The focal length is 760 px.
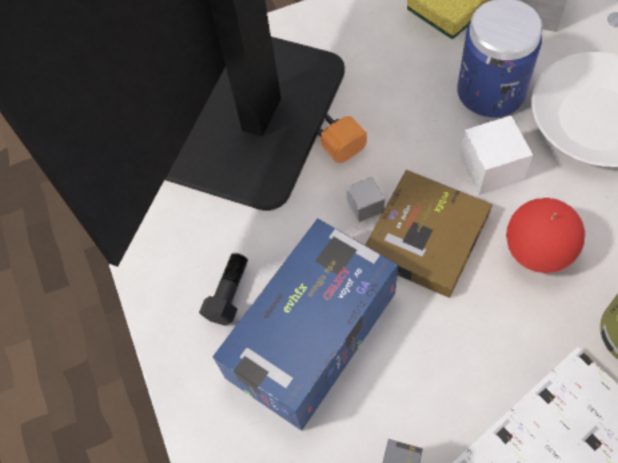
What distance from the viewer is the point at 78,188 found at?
56.1cm

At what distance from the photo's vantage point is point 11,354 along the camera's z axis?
160.2cm

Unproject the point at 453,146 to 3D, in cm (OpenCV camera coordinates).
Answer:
(15.8, -9.4, 83.3)

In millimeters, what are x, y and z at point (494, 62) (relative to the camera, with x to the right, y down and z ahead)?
(187, -170, 764)

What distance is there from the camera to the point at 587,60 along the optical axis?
848 millimetres

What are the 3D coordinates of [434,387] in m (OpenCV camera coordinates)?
(0.118, 0.147, 0.713)

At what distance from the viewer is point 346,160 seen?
83.0 cm

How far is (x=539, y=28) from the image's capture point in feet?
2.48

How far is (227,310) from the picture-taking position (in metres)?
0.73

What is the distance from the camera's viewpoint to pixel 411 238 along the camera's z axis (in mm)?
760

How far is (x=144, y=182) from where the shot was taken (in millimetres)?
662

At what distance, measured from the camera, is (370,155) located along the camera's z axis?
0.83 meters
